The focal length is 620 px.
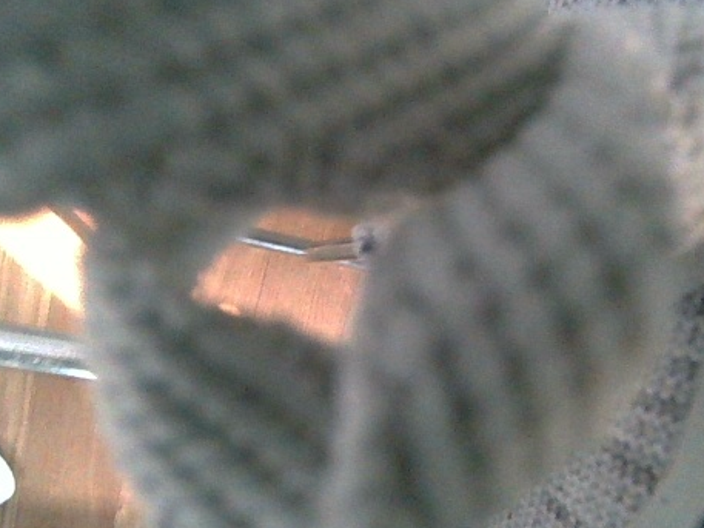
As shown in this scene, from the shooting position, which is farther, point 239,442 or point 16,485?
point 16,485

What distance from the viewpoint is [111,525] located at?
0.692 meters

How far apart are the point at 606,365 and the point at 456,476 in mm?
18

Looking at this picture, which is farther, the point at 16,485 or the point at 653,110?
the point at 16,485

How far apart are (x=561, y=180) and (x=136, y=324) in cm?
4.5

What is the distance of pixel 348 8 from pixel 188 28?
0.59 inches

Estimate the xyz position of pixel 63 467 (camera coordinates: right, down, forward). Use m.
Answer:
(-0.314, 0.222, 0.672)

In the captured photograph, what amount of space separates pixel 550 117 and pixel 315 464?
0.140ft

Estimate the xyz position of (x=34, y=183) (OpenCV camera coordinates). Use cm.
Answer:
(-2.8, -0.7, 5.4)

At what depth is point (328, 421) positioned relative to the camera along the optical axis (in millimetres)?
65

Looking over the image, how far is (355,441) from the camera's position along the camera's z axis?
6.0 centimetres

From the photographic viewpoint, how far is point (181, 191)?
0.058 metres

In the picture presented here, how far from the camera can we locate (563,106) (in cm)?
6.1

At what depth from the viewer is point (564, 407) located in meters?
0.060

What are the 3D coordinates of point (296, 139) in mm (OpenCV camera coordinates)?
(-5, -12, 59)

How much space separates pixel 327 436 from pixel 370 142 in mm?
30

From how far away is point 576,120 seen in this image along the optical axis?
0.198 ft

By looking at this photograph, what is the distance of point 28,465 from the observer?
0.665 meters

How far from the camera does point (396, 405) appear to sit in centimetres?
5.9

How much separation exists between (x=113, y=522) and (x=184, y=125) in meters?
0.749

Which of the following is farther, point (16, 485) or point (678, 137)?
point (16, 485)
